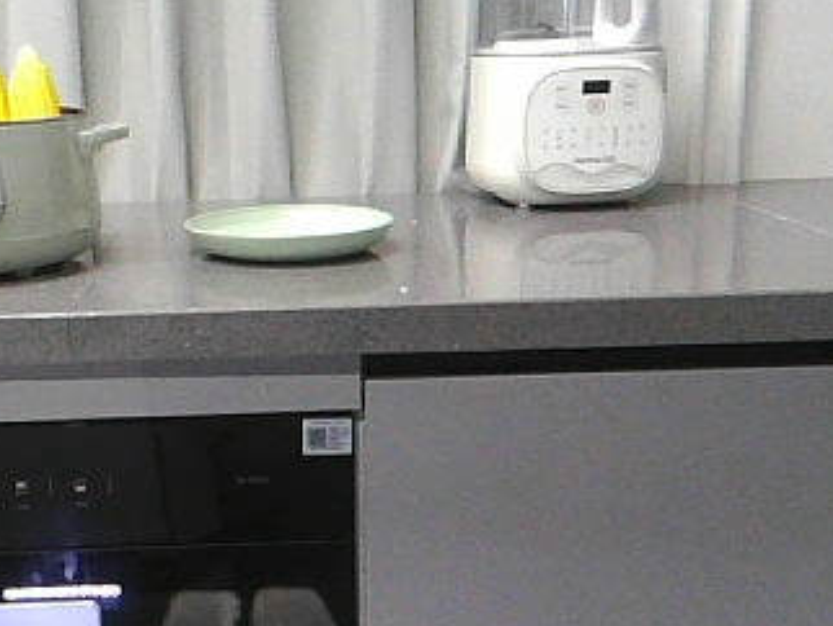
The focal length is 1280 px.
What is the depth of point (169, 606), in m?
1.062
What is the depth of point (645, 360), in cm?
101.0
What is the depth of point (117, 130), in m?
1.152
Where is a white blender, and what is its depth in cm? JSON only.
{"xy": [565, 32], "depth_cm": 143.2}
